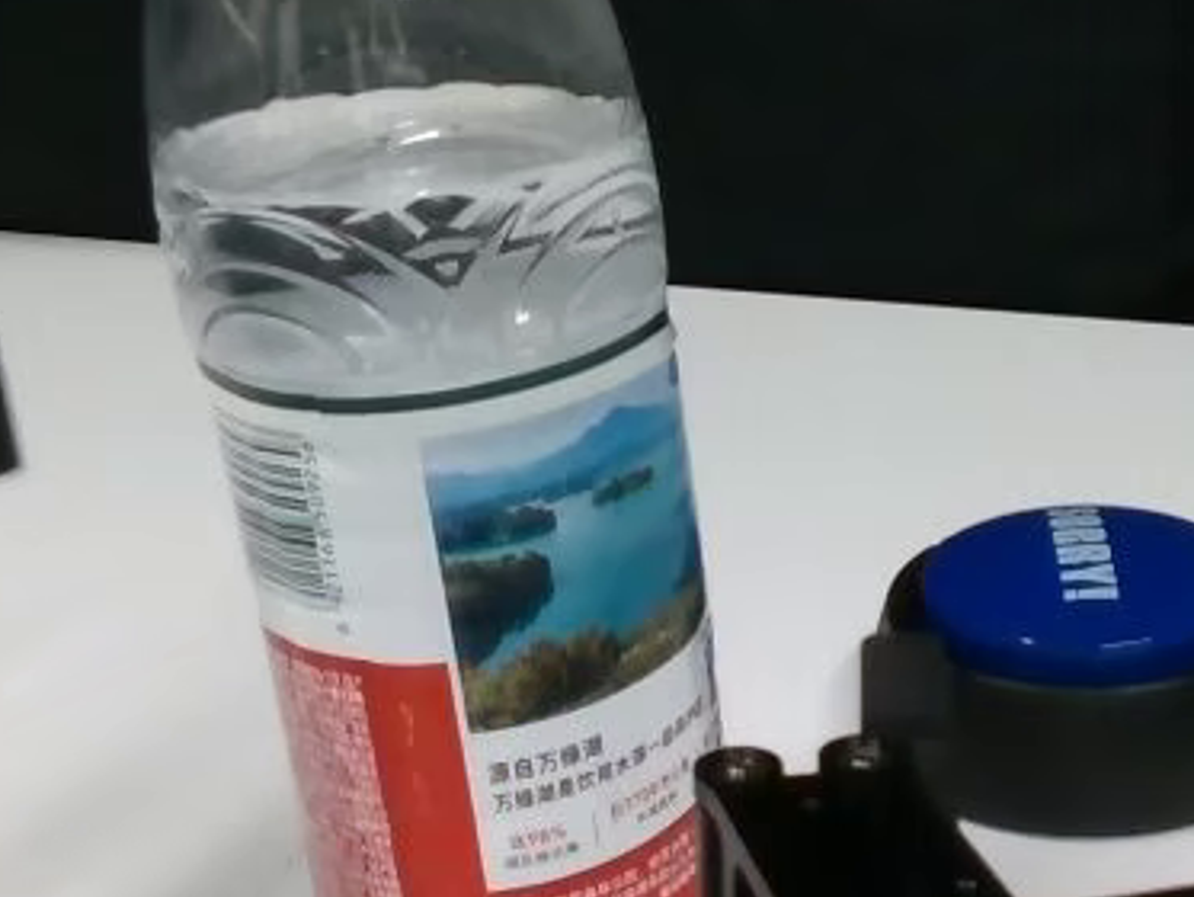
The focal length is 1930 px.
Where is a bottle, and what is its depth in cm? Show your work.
Position in the image: (408, 193)
Opposite edges: (210, 383), (668, 329)
Apparent span = √((668 - 210)² + (383 - 329)²) = 461 px
Real span ≈ 5.8 cm
Distance = focal length · real span / apparent span = 1930 · 5.8 / 461 = 24.3 cm
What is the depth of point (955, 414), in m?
0.56
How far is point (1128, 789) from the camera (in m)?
0.35
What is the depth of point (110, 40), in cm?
71.4
